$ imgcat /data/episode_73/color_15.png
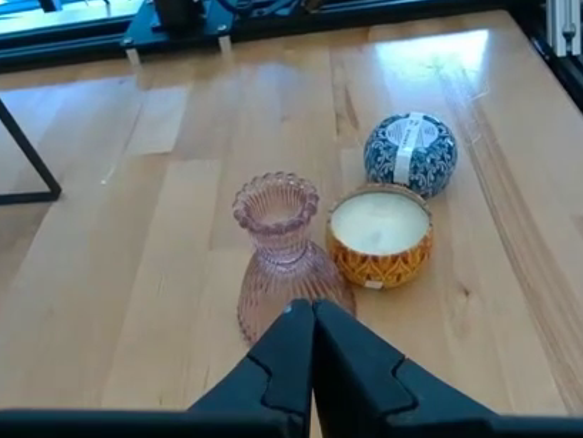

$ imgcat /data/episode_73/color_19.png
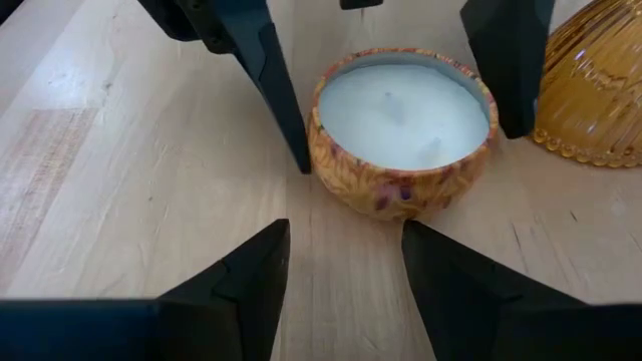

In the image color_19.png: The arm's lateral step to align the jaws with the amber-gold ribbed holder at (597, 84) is 4 inches to the right.
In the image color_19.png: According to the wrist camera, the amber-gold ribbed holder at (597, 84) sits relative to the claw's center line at 2 inches up.
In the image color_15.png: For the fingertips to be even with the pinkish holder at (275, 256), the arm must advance 4 inches.
